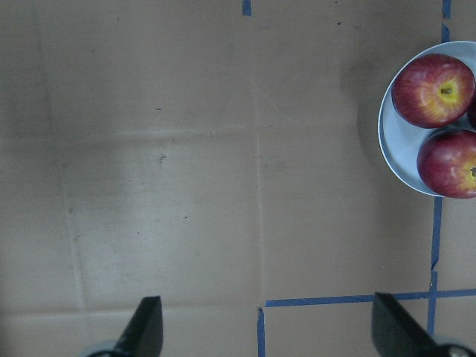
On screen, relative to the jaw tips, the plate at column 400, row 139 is higher.
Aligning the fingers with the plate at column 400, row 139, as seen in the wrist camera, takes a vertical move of 8.2 centimeters up.
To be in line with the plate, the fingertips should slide 18.8 centimeters to the right.
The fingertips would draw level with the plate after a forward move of 27.8 centimeters.
